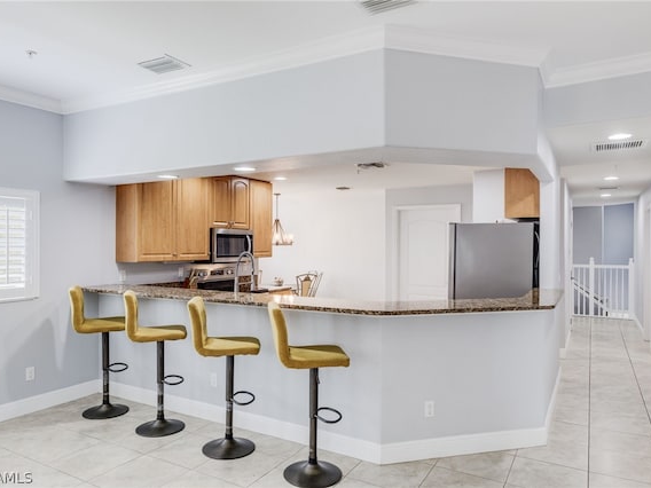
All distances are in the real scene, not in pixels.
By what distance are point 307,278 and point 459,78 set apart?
5.18 meters

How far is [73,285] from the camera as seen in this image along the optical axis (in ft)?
14.1

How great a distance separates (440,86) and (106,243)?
11.5ft

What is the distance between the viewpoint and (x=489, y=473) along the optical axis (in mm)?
2923

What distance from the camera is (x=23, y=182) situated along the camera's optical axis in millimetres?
3942

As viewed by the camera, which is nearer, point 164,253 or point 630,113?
point 630,113

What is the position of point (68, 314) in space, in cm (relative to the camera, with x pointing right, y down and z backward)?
(-241, 66, -434)

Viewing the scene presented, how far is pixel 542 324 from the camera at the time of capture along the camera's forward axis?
339 centimetres

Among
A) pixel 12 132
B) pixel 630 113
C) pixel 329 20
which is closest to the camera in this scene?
pixel 329 20

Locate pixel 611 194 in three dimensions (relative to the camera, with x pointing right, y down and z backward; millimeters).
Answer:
(4886, -853, -8070)

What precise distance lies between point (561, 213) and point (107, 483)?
5474 mm

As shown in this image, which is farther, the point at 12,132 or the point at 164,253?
the point at 164,253

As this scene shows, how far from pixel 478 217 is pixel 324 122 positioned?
3.06m

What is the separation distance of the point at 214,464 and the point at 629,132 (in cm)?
387

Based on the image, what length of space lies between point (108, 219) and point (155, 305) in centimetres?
112

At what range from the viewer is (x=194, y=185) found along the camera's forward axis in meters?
5.14

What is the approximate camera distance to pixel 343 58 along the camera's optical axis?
9.57ft

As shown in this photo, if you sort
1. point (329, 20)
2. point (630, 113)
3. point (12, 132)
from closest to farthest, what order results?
point (329, 20)
point (630, 113)
point (12, 132)

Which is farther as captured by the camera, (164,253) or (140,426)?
(164,253)

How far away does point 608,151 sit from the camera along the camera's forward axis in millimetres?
4343

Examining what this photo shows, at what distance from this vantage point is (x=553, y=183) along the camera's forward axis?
14.7 ft

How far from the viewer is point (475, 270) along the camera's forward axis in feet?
13.4

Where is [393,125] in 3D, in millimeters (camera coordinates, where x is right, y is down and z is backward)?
(407, -709, -2798)
